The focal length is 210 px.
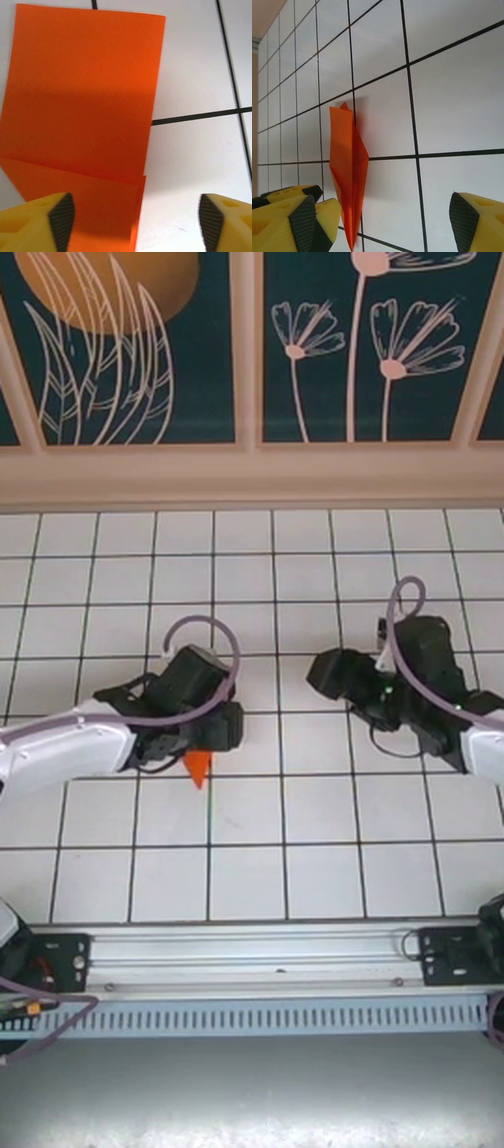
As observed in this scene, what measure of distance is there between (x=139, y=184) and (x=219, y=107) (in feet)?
0.276

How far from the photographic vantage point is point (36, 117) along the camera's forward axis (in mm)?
137

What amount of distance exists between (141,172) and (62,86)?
7.8 cm

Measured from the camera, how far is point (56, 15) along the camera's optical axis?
0.145m

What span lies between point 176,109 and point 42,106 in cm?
9.2

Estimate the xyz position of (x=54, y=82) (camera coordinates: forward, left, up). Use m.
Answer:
(0.140, 0.048, 0.029)

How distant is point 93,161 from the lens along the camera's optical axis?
0.138 metres

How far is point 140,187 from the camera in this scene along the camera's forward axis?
0.456 ft

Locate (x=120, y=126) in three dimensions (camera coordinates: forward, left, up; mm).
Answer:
(142, 4, 0)

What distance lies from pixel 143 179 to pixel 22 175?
78 millimetres

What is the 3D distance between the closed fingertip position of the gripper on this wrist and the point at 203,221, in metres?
0.030

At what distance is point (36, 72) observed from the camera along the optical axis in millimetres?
140

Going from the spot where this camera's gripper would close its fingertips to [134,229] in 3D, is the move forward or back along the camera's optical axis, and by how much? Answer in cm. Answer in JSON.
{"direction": "forward", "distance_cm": 4.2}

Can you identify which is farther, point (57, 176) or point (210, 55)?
point (210, 55)

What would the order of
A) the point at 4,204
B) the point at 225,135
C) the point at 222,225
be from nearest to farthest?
the point at 222,225
the point at 4,204
the point at 225,135

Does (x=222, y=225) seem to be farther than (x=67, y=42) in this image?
No

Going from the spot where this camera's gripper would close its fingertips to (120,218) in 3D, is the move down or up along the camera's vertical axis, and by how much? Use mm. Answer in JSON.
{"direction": "down", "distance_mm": 26}

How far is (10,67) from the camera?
0.452 ft

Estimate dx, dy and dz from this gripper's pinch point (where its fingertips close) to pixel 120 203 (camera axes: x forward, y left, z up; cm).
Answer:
(4.3, 0.8, -1.6)

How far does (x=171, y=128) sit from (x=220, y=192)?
0.195 feet

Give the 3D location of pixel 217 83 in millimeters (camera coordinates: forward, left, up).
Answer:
(158, -71, 33)

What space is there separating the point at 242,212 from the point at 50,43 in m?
0.145

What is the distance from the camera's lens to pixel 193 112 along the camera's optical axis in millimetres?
152

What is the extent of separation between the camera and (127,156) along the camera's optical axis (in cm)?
14.1

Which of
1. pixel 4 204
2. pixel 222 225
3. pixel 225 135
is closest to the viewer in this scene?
pixel 222 225

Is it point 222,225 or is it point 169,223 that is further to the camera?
point 169,223

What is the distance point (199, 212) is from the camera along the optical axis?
9.3 centimetres
